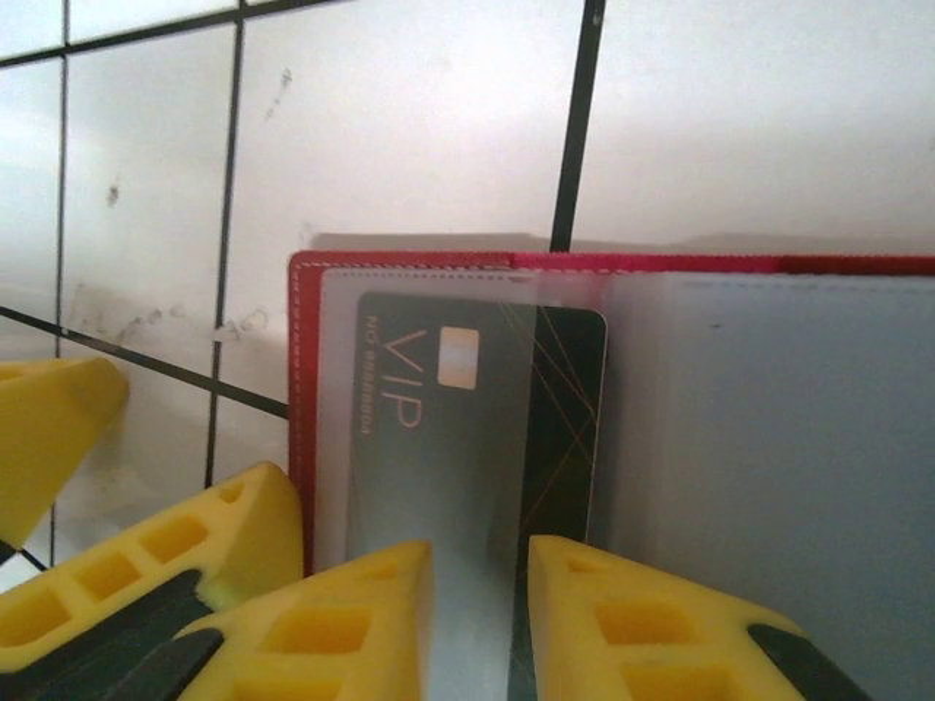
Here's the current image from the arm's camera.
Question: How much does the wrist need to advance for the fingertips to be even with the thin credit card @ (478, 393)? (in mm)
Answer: 24mm

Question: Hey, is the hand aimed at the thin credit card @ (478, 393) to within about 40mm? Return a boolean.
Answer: true

